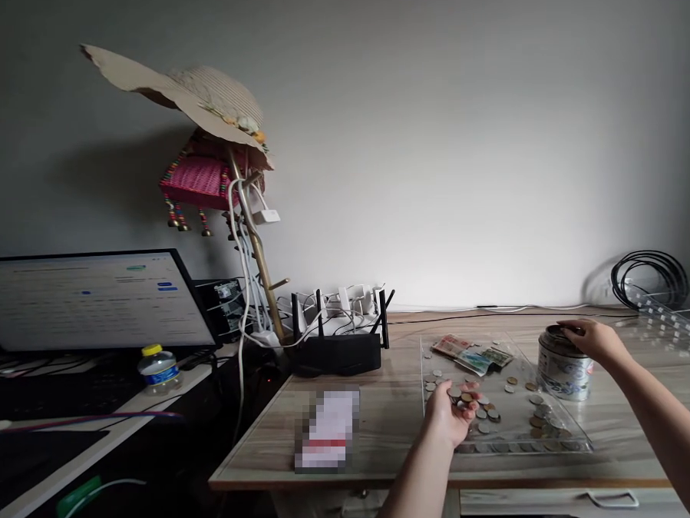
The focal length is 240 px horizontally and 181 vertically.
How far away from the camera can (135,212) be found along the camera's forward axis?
1134 millimetres

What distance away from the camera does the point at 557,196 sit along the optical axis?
97.2cm

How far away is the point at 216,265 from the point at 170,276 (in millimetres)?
364

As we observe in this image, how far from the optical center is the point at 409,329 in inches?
32.70

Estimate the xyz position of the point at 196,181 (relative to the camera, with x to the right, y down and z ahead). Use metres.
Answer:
(-0.358, -0.267, 0.727)

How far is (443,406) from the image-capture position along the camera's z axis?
359 mm

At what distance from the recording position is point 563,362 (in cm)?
37.2

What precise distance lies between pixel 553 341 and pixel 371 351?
0.42 metres

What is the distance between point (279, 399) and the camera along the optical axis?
0.57 metres

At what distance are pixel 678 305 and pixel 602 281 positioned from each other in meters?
0.28

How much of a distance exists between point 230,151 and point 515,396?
1023 mm

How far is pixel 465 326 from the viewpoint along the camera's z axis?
2.489 feet

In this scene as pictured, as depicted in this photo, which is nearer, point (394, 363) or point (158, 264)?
point (394, 363)

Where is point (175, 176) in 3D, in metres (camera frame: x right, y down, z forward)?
(-0.400, -0.277, 0.722)

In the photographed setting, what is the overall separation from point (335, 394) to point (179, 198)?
813mm

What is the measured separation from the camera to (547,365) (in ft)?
1.31

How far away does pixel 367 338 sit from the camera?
2.219 feet

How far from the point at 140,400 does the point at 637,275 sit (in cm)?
164.2

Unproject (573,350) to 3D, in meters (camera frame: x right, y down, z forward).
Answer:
(0.420, 0.230, 0.357)
